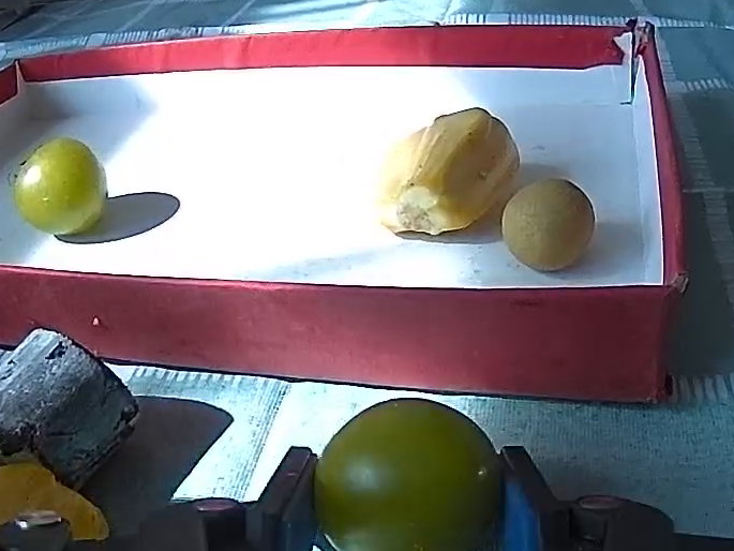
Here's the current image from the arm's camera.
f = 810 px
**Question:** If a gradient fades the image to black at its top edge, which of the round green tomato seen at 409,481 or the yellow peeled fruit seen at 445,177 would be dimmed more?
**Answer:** The yellow peeled fruit.

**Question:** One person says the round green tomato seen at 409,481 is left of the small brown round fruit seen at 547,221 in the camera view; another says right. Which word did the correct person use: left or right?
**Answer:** Left.

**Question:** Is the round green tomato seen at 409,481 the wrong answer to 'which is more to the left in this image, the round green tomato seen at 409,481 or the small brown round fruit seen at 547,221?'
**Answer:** No.

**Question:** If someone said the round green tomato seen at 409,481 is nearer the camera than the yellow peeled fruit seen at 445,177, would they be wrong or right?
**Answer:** Right.

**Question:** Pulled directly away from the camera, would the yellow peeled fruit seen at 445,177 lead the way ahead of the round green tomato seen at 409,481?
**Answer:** Yes.

